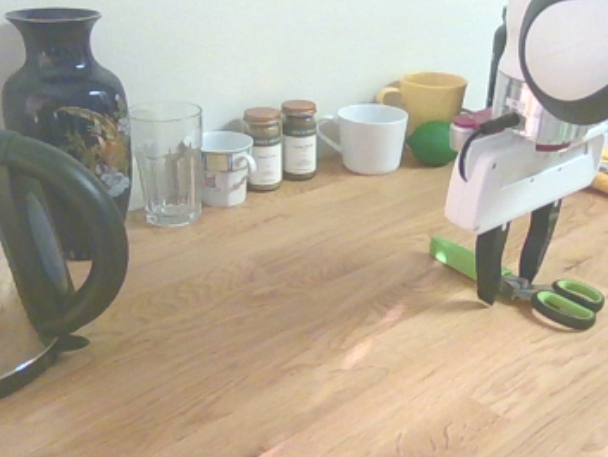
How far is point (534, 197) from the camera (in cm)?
61.5
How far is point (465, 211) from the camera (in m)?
0.563
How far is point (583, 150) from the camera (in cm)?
65.0
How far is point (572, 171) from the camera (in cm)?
64.6
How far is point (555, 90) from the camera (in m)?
0.437
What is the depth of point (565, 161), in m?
0.629
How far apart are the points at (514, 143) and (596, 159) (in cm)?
15.1
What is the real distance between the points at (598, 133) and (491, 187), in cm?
15.7
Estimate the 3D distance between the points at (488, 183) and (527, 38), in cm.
14.3
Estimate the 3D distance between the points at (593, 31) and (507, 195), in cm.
19.9
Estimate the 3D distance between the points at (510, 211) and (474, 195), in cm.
5.9
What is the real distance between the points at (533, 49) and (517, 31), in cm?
11.6
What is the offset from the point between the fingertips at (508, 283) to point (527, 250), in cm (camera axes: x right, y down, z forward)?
2.2, -3.3, 1.3
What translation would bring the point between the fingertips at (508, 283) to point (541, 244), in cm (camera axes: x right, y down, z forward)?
3.3, -4.1, -0.3
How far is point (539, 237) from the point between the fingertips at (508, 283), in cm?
5.7
